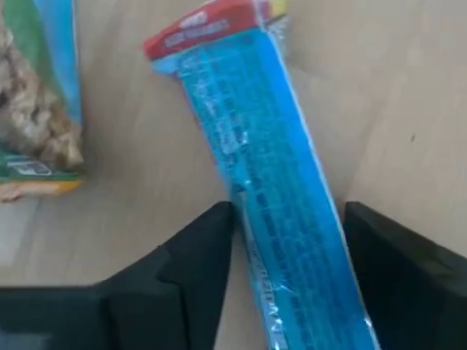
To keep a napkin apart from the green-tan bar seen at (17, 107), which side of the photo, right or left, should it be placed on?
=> right
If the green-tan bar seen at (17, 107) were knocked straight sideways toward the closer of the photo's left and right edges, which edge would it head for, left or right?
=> left
